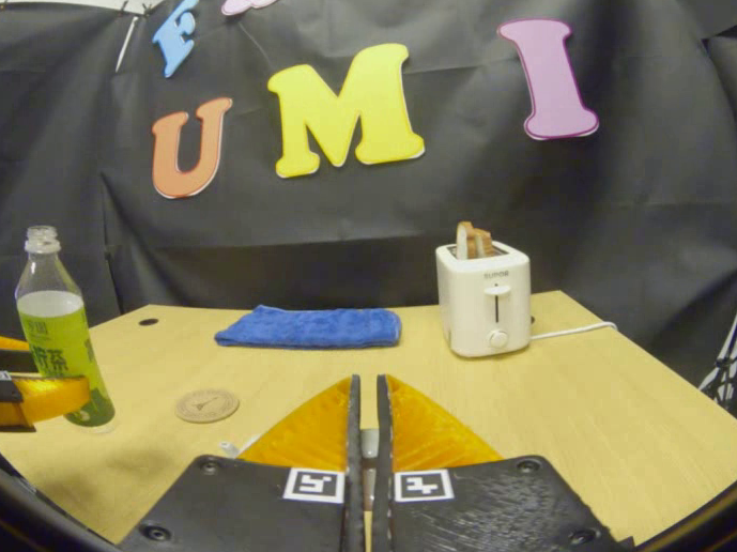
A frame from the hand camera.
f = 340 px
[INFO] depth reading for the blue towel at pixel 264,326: 62 centimeters
